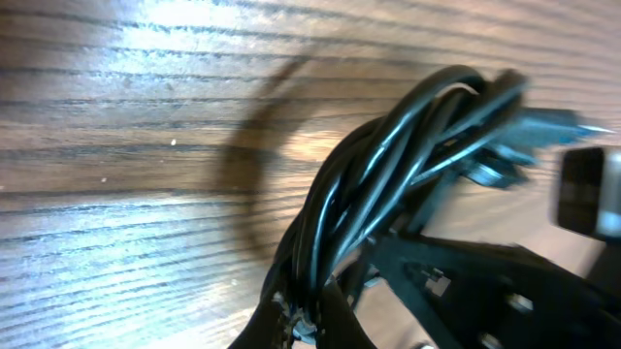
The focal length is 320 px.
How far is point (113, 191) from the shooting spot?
0.272 feet

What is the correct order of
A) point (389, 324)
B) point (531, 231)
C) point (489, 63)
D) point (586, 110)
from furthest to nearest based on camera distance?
1. point (531, 231)
2. point (586, 110)
3. point (389, 324)
4. point (489, 63)

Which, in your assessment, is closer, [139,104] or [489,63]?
[139,104]

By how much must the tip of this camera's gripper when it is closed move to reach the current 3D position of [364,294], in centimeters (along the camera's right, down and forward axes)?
(3.4, 4.2, 10.4)

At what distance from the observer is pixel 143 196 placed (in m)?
0.088

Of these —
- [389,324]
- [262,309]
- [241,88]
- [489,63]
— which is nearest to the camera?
[262,309]

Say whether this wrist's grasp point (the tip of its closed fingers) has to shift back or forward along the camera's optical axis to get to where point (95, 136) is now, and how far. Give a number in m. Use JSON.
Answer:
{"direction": "back", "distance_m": 0.020}

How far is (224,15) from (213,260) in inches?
3.17

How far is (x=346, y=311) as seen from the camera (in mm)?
68

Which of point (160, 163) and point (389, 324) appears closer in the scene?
point (160, 163)

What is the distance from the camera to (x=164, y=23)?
2.86 inches

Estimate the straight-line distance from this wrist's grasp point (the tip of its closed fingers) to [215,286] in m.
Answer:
0.044

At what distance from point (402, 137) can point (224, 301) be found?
95 mm

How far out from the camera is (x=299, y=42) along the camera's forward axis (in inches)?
3.74

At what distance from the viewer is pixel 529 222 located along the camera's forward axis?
0.372 m

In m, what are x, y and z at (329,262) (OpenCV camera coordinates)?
(0.005, 0.023, 0.082)

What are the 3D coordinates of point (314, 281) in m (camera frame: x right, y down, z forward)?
(0.001, 0.027, 0.081)

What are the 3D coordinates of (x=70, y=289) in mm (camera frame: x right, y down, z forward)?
(-68, 32, 88)

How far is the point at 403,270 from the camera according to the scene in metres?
0.150

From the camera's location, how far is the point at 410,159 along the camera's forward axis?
0.088m

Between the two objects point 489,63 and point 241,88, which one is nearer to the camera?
point 241,88

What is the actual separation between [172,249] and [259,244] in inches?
1.31

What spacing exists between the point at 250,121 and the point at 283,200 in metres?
0.036

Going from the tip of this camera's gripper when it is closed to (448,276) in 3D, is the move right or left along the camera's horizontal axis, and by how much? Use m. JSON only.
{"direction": "right", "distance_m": 0.064}

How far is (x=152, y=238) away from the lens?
0.096m

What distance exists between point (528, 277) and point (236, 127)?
0.425 ft

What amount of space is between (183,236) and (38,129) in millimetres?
49
